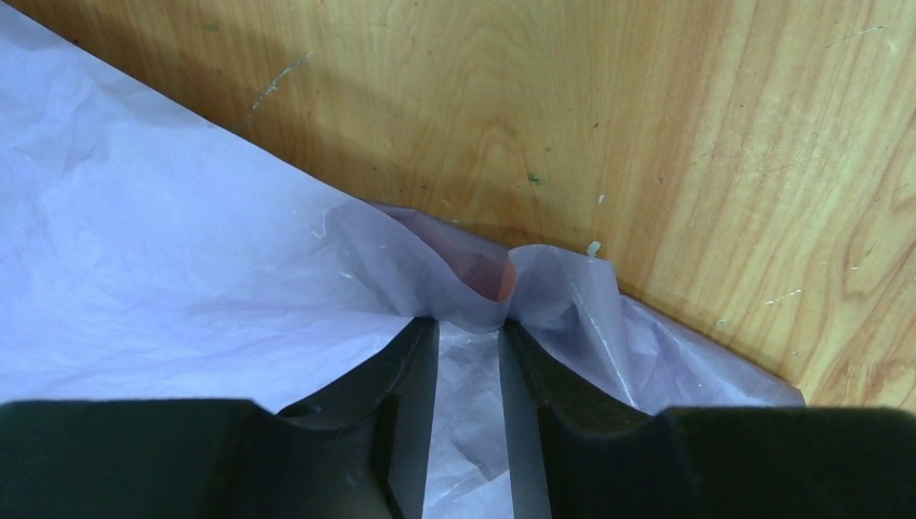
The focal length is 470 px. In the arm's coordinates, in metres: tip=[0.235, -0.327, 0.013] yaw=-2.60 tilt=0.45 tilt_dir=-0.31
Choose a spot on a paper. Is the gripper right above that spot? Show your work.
Paper: pixel (207, 280)
Spot straight below the gripper: (463, 322)
Offset right in the image: about -0.062 m
Offset up in the image: about 0.023 m
Image right, in the arm's axes = (cos(yaw), sin(yaw)) = (cos(-2.60), sin(-2.60)) = (-0.857, -0.516)
Image up, in the arm's axes = (-sin(yaw), cos(yaw)) = (0.516, -0.857)
Move = offset right * image right + offset up * image up = -0.062 * (-0.857, -0.516) + 0.023 * (0.516, -0.857) = (0.065, 0.012) m
New position = tip + move = (0.235, -0.327) + (0.065, 0.012) = (0.300, -0.315) m
Distance to move = sqrt(0.065^2 + 0.012^2) = 0.066 m
Lined up (within 0.02 m)? 0.066 >= 0.02, so no
